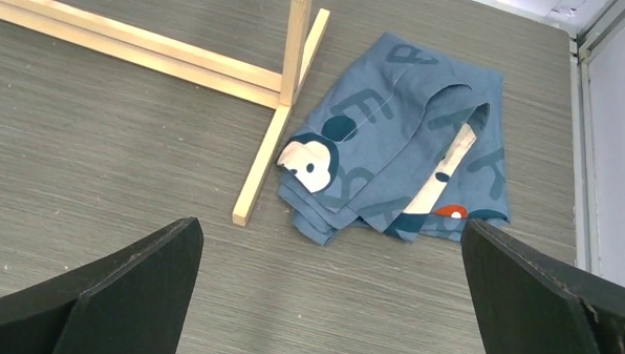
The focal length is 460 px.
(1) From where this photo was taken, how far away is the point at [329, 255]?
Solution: From the viewpoint of this photo, the point at [329, 255] is 0.419 meters away.
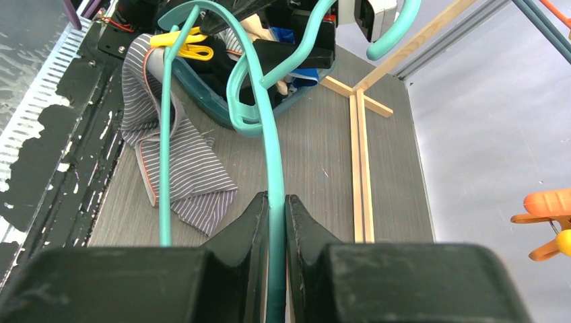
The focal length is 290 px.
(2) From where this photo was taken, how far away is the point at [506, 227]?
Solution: From the viewpoint of this photo, the point at [506, 227] is 0.612 meters away.
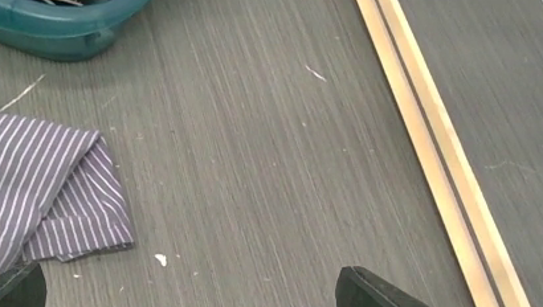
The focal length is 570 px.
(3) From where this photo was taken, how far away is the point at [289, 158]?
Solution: From the viewpoint of this photo, the point at [289, 158] is 0.500 meters away.
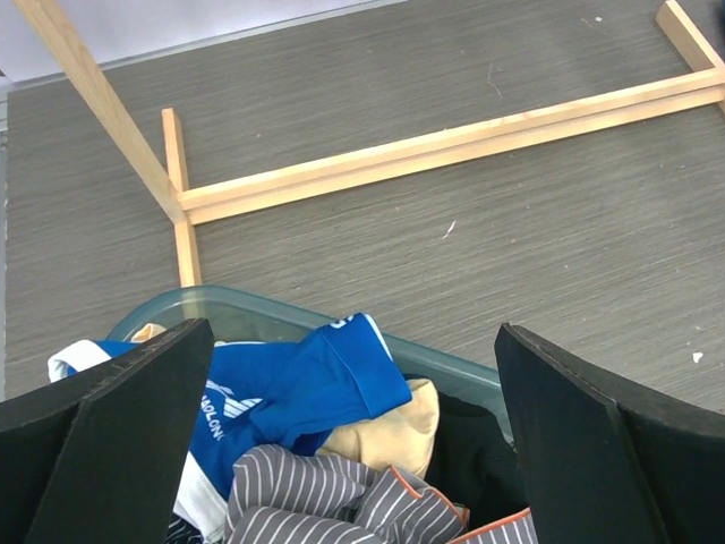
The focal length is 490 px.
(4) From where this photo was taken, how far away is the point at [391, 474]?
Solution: From the viewpoint of this photo, the point at [391, 474] is 0.270 meters away.
